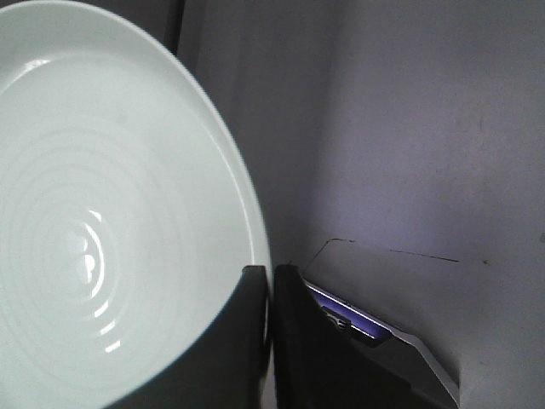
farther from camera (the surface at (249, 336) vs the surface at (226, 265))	the surface at (226, 265)
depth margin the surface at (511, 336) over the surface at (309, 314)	819mm
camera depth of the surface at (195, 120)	144mm
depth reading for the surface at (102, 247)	155mm
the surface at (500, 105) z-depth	996mm
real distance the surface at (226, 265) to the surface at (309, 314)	55mm
